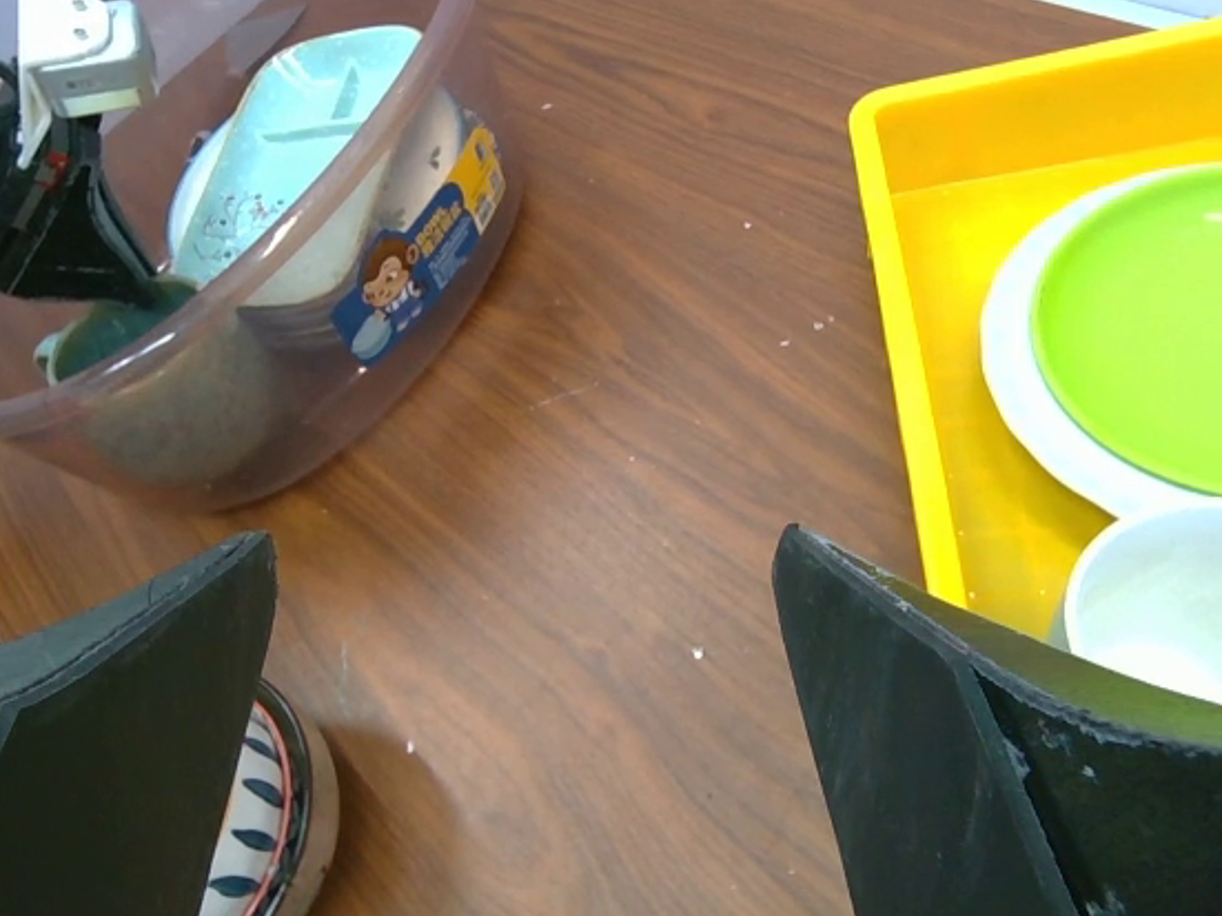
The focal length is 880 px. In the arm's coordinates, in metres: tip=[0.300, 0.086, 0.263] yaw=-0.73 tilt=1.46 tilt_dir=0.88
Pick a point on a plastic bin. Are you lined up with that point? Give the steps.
Plastic bin: pixel (242, 391)
Spot straight below the gripper: (732, 811)
Gap right in the image ≈ -0.200 m
Gap up in the image ≈ 0.186 m
Image right, in the arm's axes = (cos(yaw), sin(yaw)) = (cos(-0.73), sin(-0.73)) = (0.745, -0.667)
Image up, in the arm's axes = (-sin(yaw), cos(yaw)) = (0.667, 0.745)
Move = gap right × image right + gap up × image up = -0.200 × (0.745, -0.667) + 0.186 × (0.667, 0.745) = (-0.025, 0.272) m
New position = tip + move = (0.300, 0.086) + (-0.025, 0.272) = (0.275, 0.358) m
Distance to move = √((-0.025)² + 0.272²) = 0.273 m
Lined up (within 0.02 m)? 0.273 ≥ 0.02, so no
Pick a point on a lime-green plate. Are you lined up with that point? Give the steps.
Lime-green plate: pixel (1125, 318)
Spot straight below the gripper: (732, 811)
Gap right in the image ≈ 0.187 m
Gap up in the image ≈ 0.170 m
Image right, in the arm's axes = (cos(yaw), sin(yaw)) = (cos(-0.73), sin(-0.73)) = (0.745, -0.667)
Image up, in the arm's axes = (-sin(yaw), cos(yaw)) = (0.667, 0.745)
Move = gap right × image right + gap up × image up = 0.187 × (0.745, -0.667) + 0.170 × (0.667, 0.745) = (0.253, 0.002) m
New position = tip + move = (0.300, 0.086) + (0.253, 0.002) = (0.553, 0.088) m
Distance to move = √(0.253² + 0.002²) = 0.253 m
Lined up (within 0.02 m)? 0.253 ≥ 0.02, so no
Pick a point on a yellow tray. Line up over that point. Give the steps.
Yellow tray: pixel (968, 154)
Spot straight below the gripper: (732, 811)
Gap right in the image ≈ 0.159 m
Gap up in the image ≈ 0.294 m
Image right, in the arm's axes = (cos(yaw), sin(yaw)) = (cos(-0.73), sin(-0.73)) = (0.745, -0.667)
Image up, in the arm's axes = (-sin(yaw), cos(yaw)) = (0.667, 0.745)
Move = gap right × image right + gap up × image up = 0.159 × (0.745, -0.667) + 0.294 × (0.667, 0.745) = (0.315, 0.113) m
New position = tip + move = (0.300, 0.086) + (0.315, 0.113) = (0.615, 0.199) m
Distance to move = √(0.315² + 0.113²) = 0.335 m
Lined up to begin with (within 0.02 m)? 0.335 ≥ 0.02, so no
